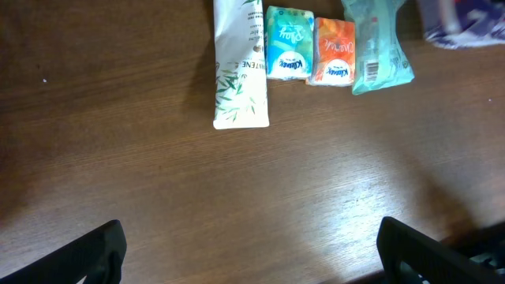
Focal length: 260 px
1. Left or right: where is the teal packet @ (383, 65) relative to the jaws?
Right
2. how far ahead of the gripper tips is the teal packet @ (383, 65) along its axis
9.7 in
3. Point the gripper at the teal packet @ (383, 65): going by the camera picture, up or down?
Up
